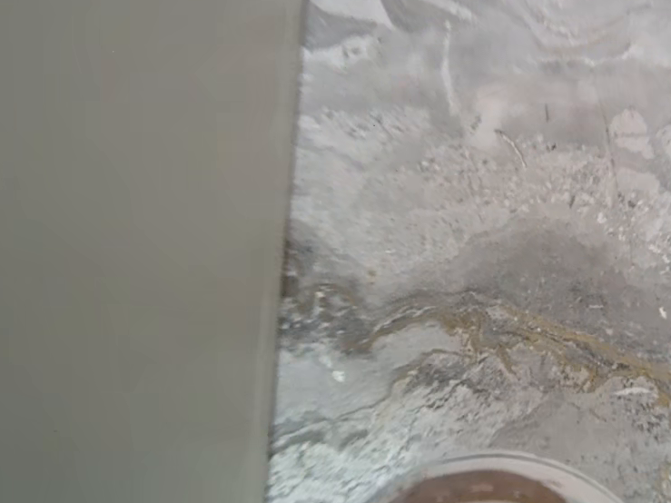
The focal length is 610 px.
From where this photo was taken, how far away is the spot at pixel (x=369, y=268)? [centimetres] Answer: 20.4 centimetres
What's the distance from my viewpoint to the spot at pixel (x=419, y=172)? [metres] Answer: 0.203 metres
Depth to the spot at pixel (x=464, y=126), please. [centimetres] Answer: 20.1 centimetres
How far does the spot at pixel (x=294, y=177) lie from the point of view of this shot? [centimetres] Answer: 21.9 centimetres
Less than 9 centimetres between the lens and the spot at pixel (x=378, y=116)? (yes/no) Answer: no
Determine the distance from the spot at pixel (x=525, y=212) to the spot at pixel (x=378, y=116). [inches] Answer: 2.3 inches
